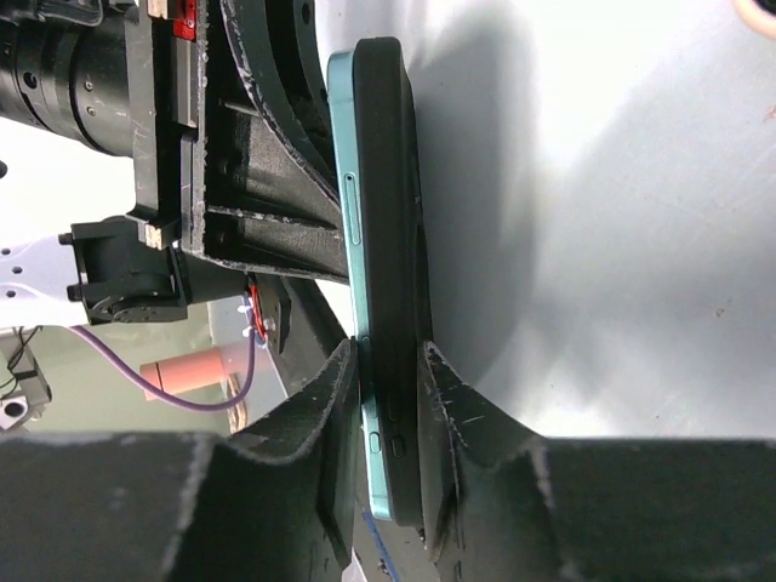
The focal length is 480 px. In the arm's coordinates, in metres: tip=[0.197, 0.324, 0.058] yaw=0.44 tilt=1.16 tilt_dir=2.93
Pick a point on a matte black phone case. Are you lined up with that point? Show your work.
Matte black phone case: at (392, 211)
Going straight down, the gripper lands at: (495, 324)
Error right in the picture ≈ 0.007 m, ignoring height (the point only appears left of the landing spot because of the viewpoint)
Error up in the picture ≈ 0.044 m
Picture right, in the arm's axes = (cos(yaw), sin(yaw)) = (cos(0.44), sin(0.44)) = (0.905, 0.426)
Picture up, in the arm's axes = (-sin(yaw), cos(yaw)) = (-0.426, 0.905)
Move = error right × picture right + error up × picture up = 0.007 × (0.905, 0.426) + 0.044 × (-0.426, 0.905) = (-0.012, 0.043) m
Target = tip + move = (0.197, 0.324) + (-0.012, 0.043) = (0.185, 0.367) m
Length of the move = √((-0.012)² + 0.043²) = 0.045 m
Lined up (within 0.02 m)? 0.045 ≥ 0.02, so no
